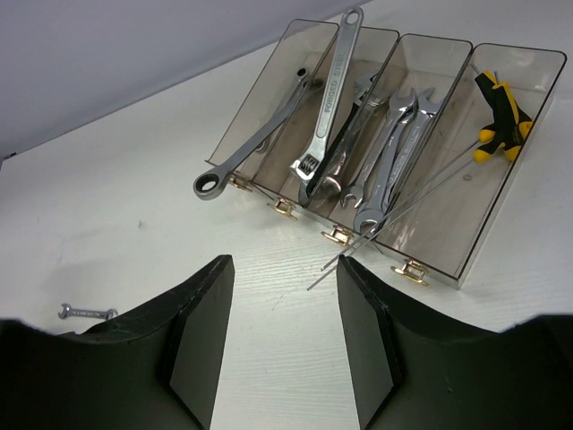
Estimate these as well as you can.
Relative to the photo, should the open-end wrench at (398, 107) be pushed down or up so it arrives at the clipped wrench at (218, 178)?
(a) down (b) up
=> a
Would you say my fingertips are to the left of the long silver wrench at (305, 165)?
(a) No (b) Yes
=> b
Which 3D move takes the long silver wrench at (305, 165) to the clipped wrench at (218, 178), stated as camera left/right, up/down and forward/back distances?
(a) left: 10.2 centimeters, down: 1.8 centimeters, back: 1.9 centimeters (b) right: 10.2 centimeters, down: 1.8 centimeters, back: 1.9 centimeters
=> a
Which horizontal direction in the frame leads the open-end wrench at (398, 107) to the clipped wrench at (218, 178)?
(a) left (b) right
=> a
